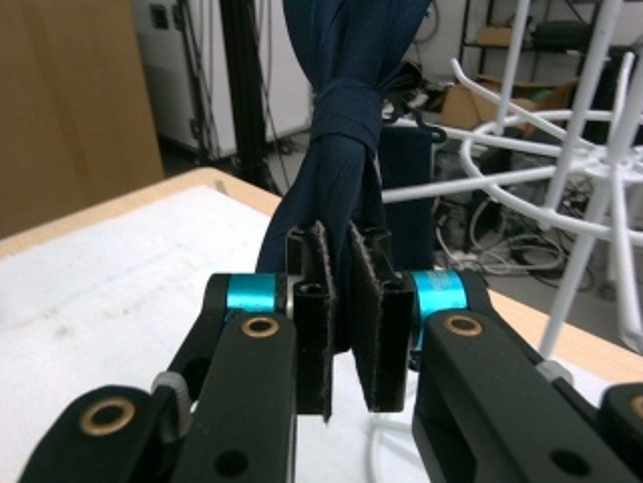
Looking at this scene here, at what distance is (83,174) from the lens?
71.96 inches

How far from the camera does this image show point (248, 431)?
4.9 cm

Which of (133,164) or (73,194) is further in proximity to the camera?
(133,164)

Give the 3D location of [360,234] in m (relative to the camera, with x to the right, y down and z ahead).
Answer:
(0.009, -0.002, 0.104)

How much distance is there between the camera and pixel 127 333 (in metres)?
0.373

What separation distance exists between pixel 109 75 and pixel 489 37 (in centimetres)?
231.1

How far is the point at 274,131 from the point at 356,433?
2380mm

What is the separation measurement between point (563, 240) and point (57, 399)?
1823 mm

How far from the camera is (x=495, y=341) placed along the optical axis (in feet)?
0.223

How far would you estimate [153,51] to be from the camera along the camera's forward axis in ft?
7.040

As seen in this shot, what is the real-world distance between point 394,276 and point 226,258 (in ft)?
1.321

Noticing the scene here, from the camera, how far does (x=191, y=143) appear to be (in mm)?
2296

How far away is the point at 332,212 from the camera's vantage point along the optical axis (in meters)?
0.111

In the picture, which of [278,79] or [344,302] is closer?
[344,302]

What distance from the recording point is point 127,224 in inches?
21.29

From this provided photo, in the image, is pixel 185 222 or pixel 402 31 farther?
pixel 185 222

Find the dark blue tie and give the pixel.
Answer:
[346,151]

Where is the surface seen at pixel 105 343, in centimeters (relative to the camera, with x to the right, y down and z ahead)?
(-18.6, 8.7, 36.2)
